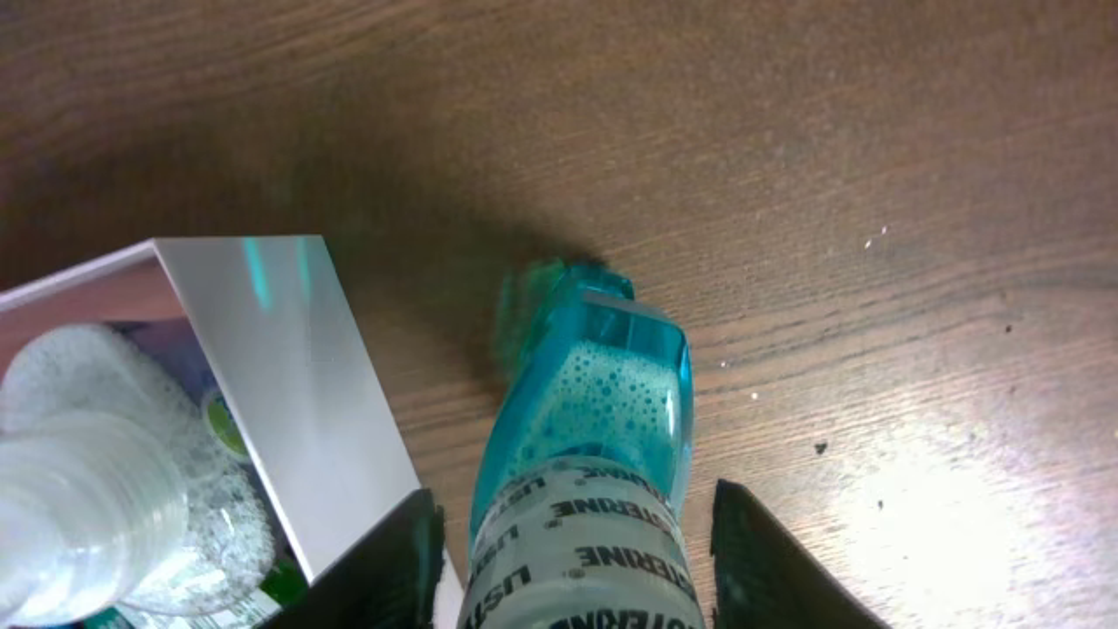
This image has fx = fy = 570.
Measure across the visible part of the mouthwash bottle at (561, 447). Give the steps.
True size ≈ 3.9 cm
Edges: (486, 447), (689, 447)
Size in the image = 689 − 486 = 203 px
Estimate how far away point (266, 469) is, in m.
0.15
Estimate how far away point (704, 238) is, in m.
0.22
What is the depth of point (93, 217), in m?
0.23
